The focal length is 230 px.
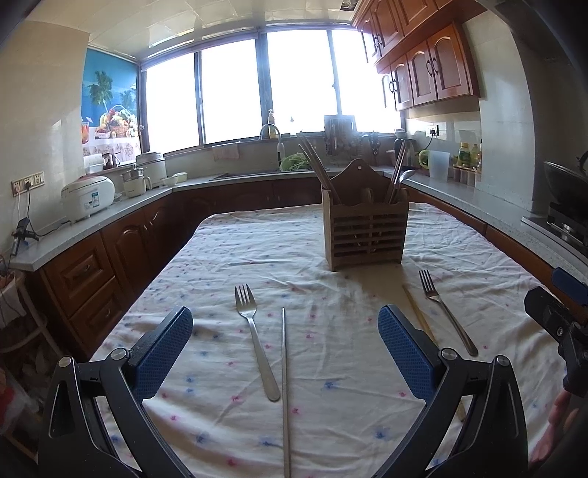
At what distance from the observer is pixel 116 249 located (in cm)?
89.0

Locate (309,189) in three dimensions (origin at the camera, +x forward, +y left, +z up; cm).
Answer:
(140.2, -16.8, 32.4)

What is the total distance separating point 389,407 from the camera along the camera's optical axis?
0.151 m

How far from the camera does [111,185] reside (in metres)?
1.067

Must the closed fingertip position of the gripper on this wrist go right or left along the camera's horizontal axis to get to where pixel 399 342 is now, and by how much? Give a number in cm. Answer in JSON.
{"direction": "right", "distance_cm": 5.2}

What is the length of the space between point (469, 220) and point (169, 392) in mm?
856

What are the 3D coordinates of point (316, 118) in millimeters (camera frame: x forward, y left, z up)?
(1862, -308, 1135)

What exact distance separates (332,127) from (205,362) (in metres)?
1.753

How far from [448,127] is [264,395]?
1.824m

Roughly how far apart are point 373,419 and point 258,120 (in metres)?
2.223

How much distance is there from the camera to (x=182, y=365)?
216mm

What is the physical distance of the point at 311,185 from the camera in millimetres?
1389

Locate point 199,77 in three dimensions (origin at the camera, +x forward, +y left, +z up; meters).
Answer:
(1.731, 0.839, 1.642)

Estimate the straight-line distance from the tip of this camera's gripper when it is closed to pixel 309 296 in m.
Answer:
0.207

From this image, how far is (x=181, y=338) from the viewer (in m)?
0.093

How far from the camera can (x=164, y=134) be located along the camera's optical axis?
1.964 m

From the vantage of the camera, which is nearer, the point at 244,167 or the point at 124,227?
the point at 124,227

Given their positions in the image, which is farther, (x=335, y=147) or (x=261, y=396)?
(x=335, y=147)

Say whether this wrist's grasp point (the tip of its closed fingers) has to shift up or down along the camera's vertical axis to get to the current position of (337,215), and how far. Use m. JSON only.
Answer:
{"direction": "up", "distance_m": 0.076}

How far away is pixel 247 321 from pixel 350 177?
0.986 ft

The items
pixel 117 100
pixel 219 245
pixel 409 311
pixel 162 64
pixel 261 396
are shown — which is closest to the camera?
pixel 261 396

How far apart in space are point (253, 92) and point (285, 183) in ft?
3.845

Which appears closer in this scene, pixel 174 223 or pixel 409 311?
pixel 409 311

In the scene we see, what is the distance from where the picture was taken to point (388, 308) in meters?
0.102

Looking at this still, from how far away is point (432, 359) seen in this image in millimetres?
61

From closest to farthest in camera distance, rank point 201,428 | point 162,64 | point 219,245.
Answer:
point 201,428 < point 219,245 < point 162,64

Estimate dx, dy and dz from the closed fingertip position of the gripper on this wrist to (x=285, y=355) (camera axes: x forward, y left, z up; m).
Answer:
(0.100, -0.003, -0.093)
